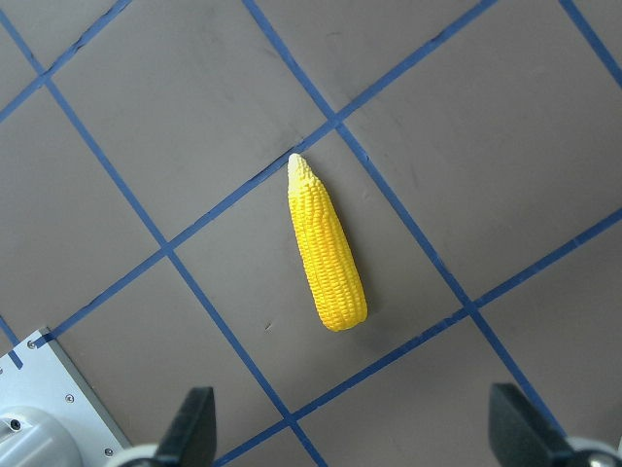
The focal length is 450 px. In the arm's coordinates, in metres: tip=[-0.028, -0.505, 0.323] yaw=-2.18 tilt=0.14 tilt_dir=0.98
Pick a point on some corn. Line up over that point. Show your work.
Corn: pixel (333, 277)
Where the gripper would land: (368, 255)
Gap right in the picture ≈ -0.033 m
Gap up in the picture ≈ -0.016 m
Picture right, in the arm's axes = (cos(yaw), sin(yaw)) = (cos(-2.18), sin(-2.18)) = (-0.572, -0.820)
Picture up, in the arm's axes = (-sin(yaw), cos(yaw)) = (0.820, -0.572)
Move = gap right · picture right + gap up · picture up = -0.033 · (-0.572, -0.820) + (-0.016) · (0.820, -0.572) = (0.006, 0.036) m
New position = tip + move = (-0.028, -0.505) + (0.006, 0.036) = (-0.022, -0.469) m
Distance to move = √(0.006² + 0.036²) = 0.036 m
Lined up already (within 0.02 m)? 0.036 ≥ 0.02, so no
